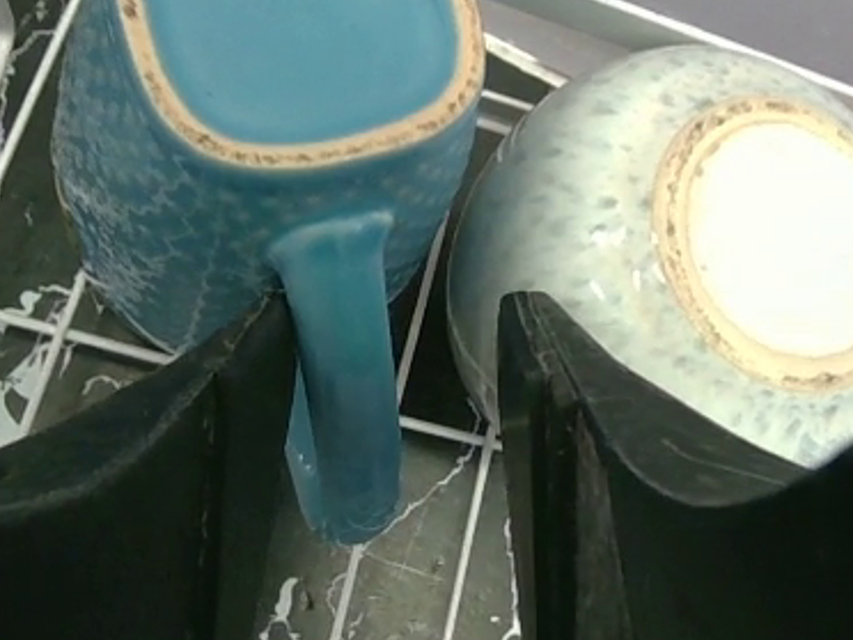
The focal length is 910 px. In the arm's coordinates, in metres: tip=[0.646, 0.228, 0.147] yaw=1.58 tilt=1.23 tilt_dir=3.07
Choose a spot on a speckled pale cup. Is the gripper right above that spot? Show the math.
Speckled pale cup: pixel (707, 209)
Spot straight below the gripper: (397, 307)
Gap right in the picture ≈ 0.050 m
Gap up in the picture ≈ 0.017 m
Picture right, in the arm's axes = (cos(yaw), sin(yaw)) = (cos(1.58), sin(1.58)) = (-0.009, 1.000)
Picture up, in the arm's axes = (-sin(yaw), cos(yaw)) = (-1.000, -0.009)
Move = gap right × picture right + gap up × picture up = 0.050 × (-0.009, 1.000) + 0.017 × (-1.000, -0.009) = (-0.017, 0.050) m
Target = tip + move = (0.646, 0.228) + (-0.017, 0.050) = (0.629, 0.278) m
Distance to move = √((-0.017)² + 0.050²) = 0.053 m
Lined up (within 0.02 m)? 0.053 ≥ 0.02, so no
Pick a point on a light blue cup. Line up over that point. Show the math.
Light blue cup: pixel (274, 65)
Spot straight below the gripper: (397, 307)
Gap right in the picture ≈ -0.025 m
Gap up in the picture ≈ 0.024 m
Picture right, in the arm's axes = (cos(yaw), sin(yaw)) = (cos(1.58), sin(1.58)) = (-0.009, 1.000)
Picture up, in the arm's axes = (-sin(yaw), cos(yaw)) = (-1.000, -0.009)
Move = gap right × picture right + gap up × picture up = -0.025 × (-0.009, 1.000) + 0.024 × (-1.000, -0.009) = (-0.024, -0.025) m
Target = tip + move = (0.646, 0.228) + (-0.024, -0.025) = (0.622, 0.203) m
Distance to move = √((-0.024)² + (-0.025)²) = 0.035 m
Lined up already (within 0.02 m)? 0.035 ≥ 0.02, so no
